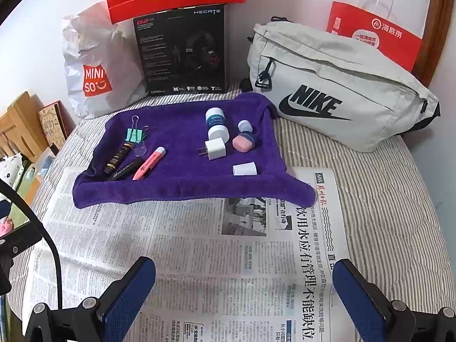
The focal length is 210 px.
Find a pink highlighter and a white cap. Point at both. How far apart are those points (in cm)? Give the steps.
Pink highlighter: at (149, 167), depth ≈ 32.0 cm
White cap: at (244, 169), depth ≈ 29.5 cm
Difference in the image plane ≈ 15.9 cm
Depth difference = 32.0 - 29.5 = 2.5 cm
Total distance = √(difference in the image plane² + depth difference²) = √(15.9² + 2.5²) = 16.1 cm
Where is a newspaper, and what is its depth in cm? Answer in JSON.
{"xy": [206, 273], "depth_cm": 24.2}
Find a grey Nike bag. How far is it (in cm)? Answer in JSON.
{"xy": [335, 94], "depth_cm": 31.5}
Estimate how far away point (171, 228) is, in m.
0.28
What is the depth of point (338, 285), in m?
0.10
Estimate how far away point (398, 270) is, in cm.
24.2
